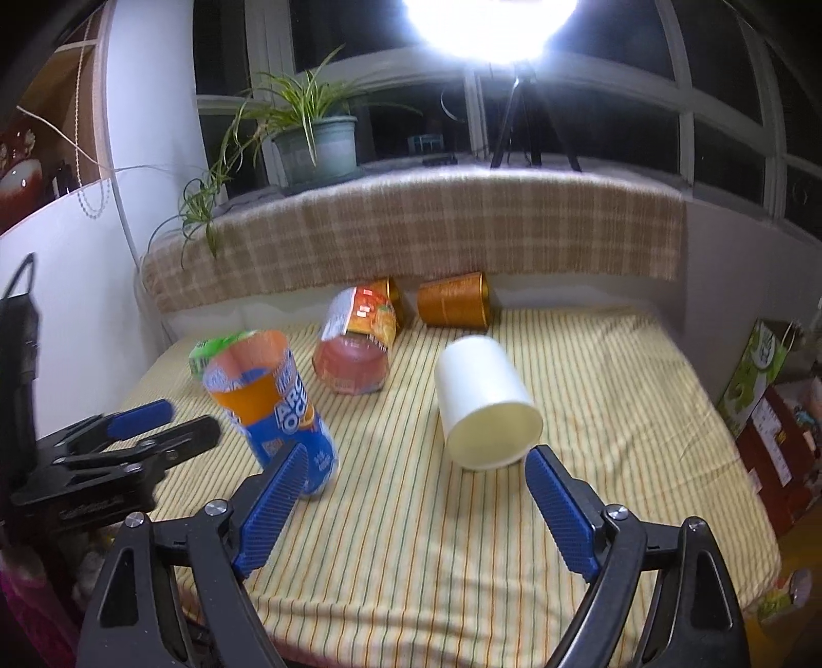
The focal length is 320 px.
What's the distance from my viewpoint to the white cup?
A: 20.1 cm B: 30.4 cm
A
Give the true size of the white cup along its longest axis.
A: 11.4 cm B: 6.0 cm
A
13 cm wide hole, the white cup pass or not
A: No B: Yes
B
